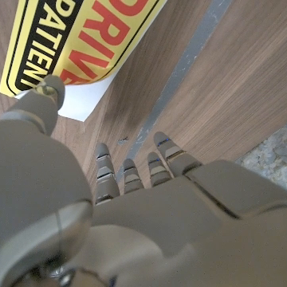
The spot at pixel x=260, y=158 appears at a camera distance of 40.2 cm.
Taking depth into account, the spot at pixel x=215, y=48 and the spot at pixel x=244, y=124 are 17.1 cm apart.
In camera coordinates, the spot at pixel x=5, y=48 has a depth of 14.6 cm.
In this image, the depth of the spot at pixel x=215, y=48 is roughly 21.5 cm.
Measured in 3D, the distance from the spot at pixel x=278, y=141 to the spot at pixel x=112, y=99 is 32.5 cm.
